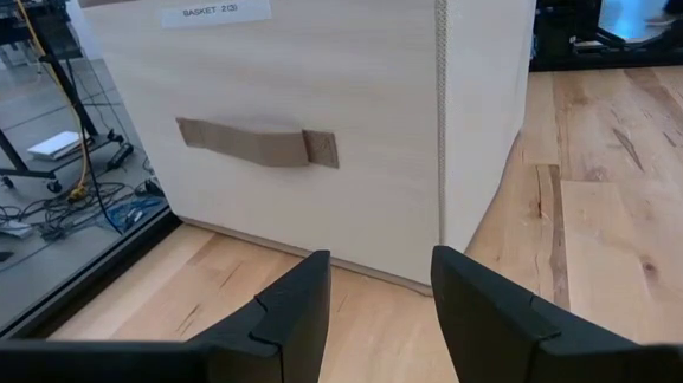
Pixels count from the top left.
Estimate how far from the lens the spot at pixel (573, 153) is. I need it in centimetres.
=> 39.3 centimetres, roughly.
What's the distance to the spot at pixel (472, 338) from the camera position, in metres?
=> It's 0.079 metres away.
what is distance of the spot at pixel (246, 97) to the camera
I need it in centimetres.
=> Roughly 25.4 centimetres from the viewpoint.
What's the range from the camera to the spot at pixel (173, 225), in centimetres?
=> I'd estimate 40.1 centimetres.
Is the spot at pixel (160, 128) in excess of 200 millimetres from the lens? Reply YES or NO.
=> YES
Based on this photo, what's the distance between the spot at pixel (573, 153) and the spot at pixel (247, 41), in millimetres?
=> I'd say 343 millimetres.
